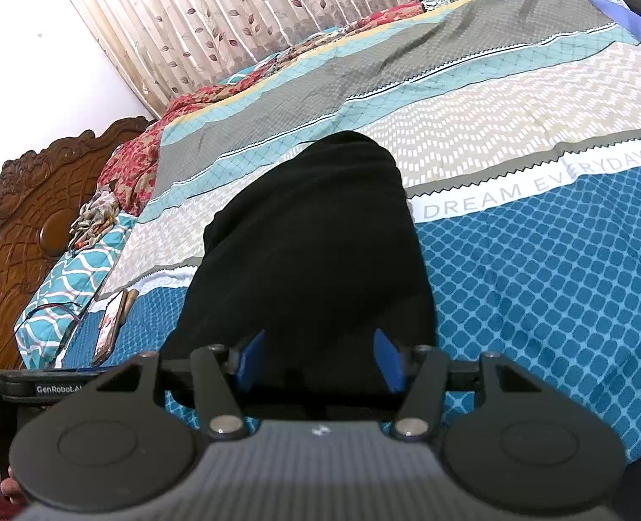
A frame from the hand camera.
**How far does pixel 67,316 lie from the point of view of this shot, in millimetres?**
Maybe 619 mm.

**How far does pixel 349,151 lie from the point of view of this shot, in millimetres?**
Maybe 263 mm.

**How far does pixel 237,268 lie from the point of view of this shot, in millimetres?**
Maybe 215 mm.

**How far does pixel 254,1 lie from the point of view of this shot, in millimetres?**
Maybe 991 mm.

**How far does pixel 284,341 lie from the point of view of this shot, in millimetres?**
Maybe 167 mm.

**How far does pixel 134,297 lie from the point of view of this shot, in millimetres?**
Maybe 505 mm.

